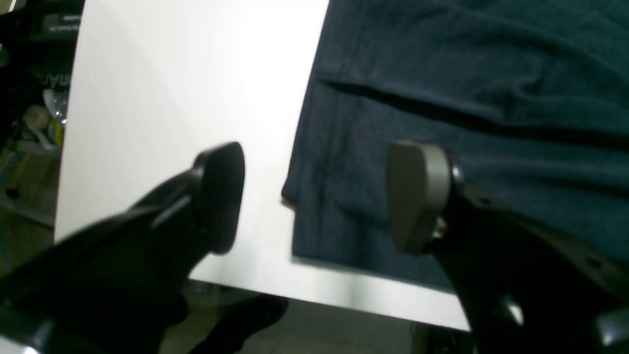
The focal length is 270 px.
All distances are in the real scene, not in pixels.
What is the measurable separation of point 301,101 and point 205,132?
0.07 metres

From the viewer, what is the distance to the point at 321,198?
0.17m

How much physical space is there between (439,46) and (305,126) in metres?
0.10

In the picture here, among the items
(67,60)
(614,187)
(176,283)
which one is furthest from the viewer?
(67,60)

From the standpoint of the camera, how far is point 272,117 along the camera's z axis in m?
0.18

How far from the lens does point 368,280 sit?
0.17m

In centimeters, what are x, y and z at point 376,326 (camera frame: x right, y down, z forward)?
(16.9, 44.0, 80.1)

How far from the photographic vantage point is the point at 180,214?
0.07 meters

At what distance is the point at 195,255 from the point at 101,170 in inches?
7.21

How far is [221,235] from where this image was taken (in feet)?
0.30

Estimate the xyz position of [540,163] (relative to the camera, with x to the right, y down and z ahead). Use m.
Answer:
(0.133, -0.010, 0.160)

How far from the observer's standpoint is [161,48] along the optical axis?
0.20 meters

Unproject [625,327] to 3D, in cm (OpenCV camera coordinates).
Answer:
(4.8, 2.3, 4.0)

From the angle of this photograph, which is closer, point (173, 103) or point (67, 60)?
point (173, 103)

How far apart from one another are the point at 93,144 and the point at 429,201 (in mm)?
249

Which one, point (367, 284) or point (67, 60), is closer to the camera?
point (367, 284)

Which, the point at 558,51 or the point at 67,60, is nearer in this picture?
the point at 558,51

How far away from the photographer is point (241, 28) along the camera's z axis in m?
0.19

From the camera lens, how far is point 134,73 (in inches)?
7.94

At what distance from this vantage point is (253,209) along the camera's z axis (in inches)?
7.35

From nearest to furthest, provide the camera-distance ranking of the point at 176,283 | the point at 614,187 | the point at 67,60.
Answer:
the point at 176,283, the point at 614,187, the point at 67,60

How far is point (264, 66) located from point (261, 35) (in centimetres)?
2.2

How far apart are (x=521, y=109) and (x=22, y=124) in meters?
1.04
